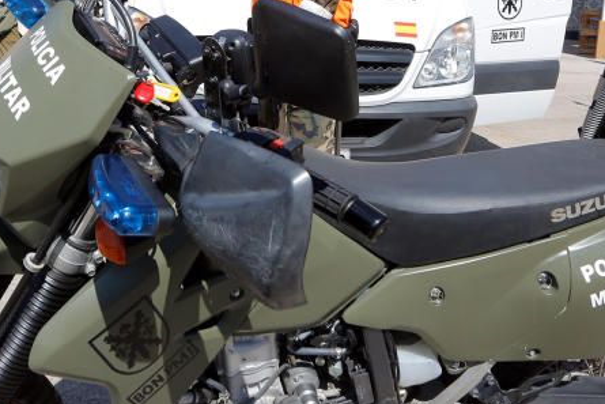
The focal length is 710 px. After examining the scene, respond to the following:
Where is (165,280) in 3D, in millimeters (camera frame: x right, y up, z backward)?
(-298, -166, -1524)

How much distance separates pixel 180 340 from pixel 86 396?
3.81 feet

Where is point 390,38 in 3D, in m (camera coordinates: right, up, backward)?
(0.46, 0.87, -3.76)

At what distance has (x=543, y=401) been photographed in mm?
2016

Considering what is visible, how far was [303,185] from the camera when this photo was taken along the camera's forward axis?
996mm

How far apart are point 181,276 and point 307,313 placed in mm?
287

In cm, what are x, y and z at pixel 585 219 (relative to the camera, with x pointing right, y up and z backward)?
(66, -3, -183)

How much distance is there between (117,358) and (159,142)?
1.69 feet

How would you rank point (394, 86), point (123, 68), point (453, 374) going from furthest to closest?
point (394, 86)
point (453, 374)
point (123, 68)

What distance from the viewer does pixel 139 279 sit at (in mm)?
1503

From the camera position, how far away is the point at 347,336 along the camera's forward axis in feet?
5.75

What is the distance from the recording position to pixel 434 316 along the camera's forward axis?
5.62ft

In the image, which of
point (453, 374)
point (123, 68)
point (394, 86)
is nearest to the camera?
point (123, 68)

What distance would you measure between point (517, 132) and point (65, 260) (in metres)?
5.64

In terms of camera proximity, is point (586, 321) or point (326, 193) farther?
point (586, 321)

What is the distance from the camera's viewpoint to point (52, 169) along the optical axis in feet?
4.19

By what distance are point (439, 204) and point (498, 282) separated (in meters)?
0.25

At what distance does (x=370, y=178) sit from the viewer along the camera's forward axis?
167 centimetres

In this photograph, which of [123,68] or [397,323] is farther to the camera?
[397,323]

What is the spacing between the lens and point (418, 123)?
3.67 m

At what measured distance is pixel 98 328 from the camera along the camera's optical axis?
1.50 m

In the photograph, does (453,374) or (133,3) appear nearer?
(453,374)

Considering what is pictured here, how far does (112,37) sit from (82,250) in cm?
44
